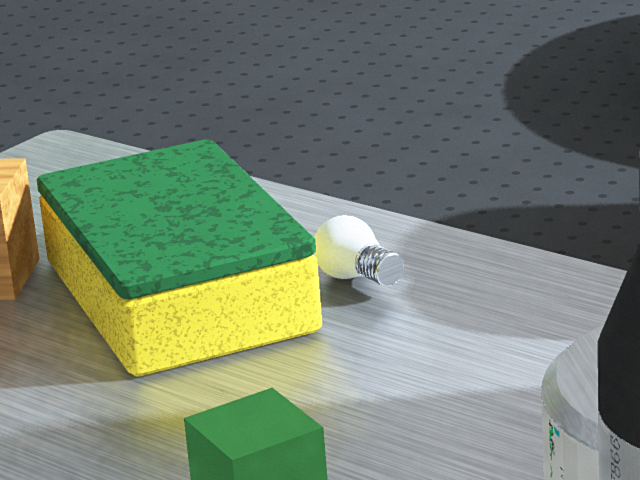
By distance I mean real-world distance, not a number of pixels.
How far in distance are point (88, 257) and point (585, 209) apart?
0.190 m

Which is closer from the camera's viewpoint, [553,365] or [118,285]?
[553,365]

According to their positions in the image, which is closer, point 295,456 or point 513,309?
point 295,456

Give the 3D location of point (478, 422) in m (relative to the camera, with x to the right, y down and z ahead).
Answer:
(0.047, 0.054, 0.599)

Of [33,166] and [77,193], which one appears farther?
[33,166]

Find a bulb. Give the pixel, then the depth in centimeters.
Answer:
(355, 252), 67.8 centimeters

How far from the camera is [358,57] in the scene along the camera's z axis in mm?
905

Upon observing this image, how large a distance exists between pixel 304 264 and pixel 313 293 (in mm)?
11

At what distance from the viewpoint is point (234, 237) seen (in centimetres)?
65.0

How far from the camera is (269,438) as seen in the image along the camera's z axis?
543mm

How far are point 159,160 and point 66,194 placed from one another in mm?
39

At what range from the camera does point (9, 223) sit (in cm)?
69.1

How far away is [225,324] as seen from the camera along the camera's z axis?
64.3 centimetres

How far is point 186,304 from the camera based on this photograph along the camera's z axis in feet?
2.082

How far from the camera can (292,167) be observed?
31.26 inches

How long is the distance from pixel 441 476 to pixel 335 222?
0.450 feet

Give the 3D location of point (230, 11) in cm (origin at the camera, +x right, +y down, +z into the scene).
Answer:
(-4.3, -11.0, 97.8)

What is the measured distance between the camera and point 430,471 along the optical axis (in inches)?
22.66
